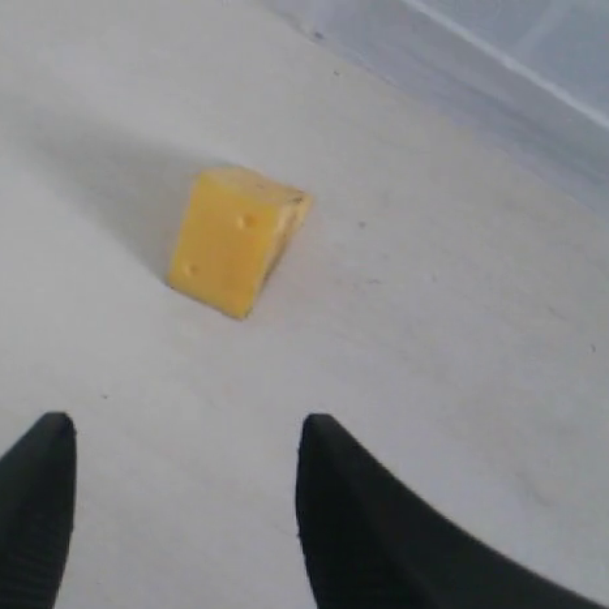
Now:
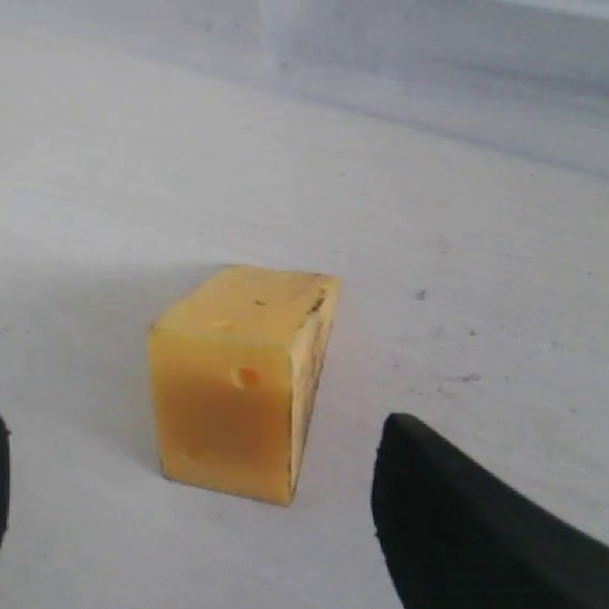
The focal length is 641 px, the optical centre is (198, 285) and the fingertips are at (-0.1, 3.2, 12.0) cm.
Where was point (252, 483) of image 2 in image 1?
[224, 297]
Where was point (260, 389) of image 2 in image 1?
[253, 231]
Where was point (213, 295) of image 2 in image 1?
[231, 173]
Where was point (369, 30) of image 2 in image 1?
[389, 29]
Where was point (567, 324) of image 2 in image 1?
[446, 269]
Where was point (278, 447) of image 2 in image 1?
[250, 275]
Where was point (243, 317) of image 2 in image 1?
[251, 188]
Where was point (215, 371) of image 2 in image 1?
[228, 213]
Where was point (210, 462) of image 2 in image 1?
[202, 278]
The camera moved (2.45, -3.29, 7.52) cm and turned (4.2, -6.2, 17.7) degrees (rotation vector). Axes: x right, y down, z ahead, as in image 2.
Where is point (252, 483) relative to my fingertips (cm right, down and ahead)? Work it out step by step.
In image 1: (224, 297)
Lens distortion: small
Corrected for the turn = (224, 297) rotated by (-4.2, 6.2, -17.7) degrees = (303, 324)
Disparity in y = 324 − 483 = -159 px
Pixels from centre = 324 − 285 = 39 px
Depth = (focal length × move down − pixels from centre × move ahead) / disparity = (641 × (-3.29) − 39 × 7.52) / (-159) = (-2108.89 − 293.28) / (-159) = -2402.17 / (-159) = 15.1 cm
Right of the camera = (x − centre x) × depth / focal length = (252 − 198) × 15.1 / 641 = 1.3 cm
Down from the camera = (y − centre y) × depth / focal length = (483 − 285) × 15.1 / 641 = 4.7 cm
Offset = (right, down, depth) − fingertips = (1.3, 4.7, 15.1) − (-0.1, 3.2, 12.0) = (1.4, 1.5, 3.1) cm
Would the fingertips close on that exact spot? no
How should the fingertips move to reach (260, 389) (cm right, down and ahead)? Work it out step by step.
In image 1: (253, 231)
Lens distortion: small
Corrected for the turn = (253, 231) rotated by (-4.2, 6.2, -17.7) degrees = (310, 252)
Disparity in y = 252 − 389 = -137 px
Pixels from centre = 252 − 285 = -33 px
Depth = (focal length × move down − pixels from centre × move ahead) / disparity = (641 × (-3.29) − (-33) × 7.52) / (-137) = (-2108.89 − (-248.16)) / (-137) = -1860.73 / (-137) = 13.6 cm
Right of the camera = (x − centre x) × depth / focal length = (260 − 198) × 13.6 / 641 = 1.3 cm
Down from the camera = (y − centre y) × depth / focal length = (389 − 285) × 13.6 / 641 = 2.2 cm
Offset = (right, down, depth) − fingertips = (1.3, 2.2, 13.6) − (-0.1, 3.2, 12.0) = (1.4, -1.0, 1.6) cm
Would the fingertips close on that exact spot? no
